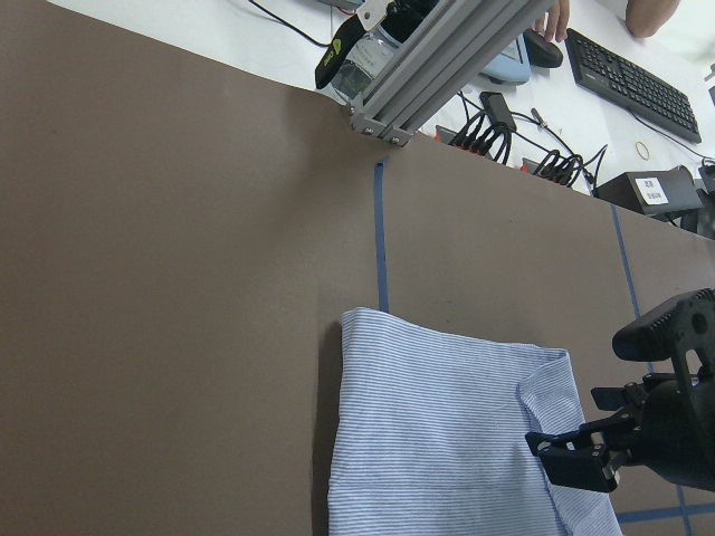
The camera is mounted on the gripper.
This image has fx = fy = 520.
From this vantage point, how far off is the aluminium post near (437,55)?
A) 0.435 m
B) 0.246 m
A)
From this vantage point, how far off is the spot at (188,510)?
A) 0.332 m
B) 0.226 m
A)
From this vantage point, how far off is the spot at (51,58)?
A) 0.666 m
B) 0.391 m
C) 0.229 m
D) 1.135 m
B)
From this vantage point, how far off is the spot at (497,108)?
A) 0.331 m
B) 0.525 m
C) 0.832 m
C)
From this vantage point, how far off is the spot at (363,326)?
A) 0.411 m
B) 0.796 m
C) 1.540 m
A)
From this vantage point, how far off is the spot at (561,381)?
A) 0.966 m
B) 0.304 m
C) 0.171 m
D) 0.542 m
D)
